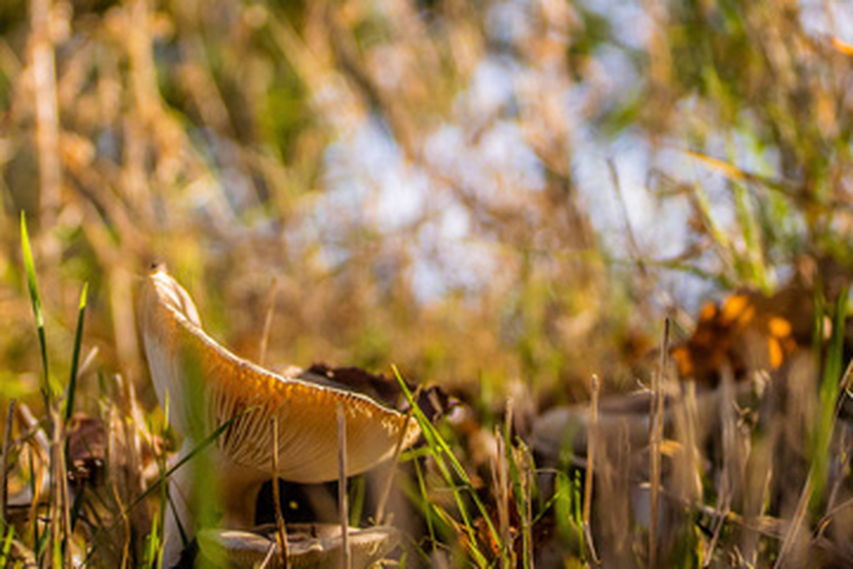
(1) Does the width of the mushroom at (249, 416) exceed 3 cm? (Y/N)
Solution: Y
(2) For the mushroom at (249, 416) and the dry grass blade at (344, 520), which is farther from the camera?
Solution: The mushroom
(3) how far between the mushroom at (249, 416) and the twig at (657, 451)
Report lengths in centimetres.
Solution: Roughly 11.6 cm
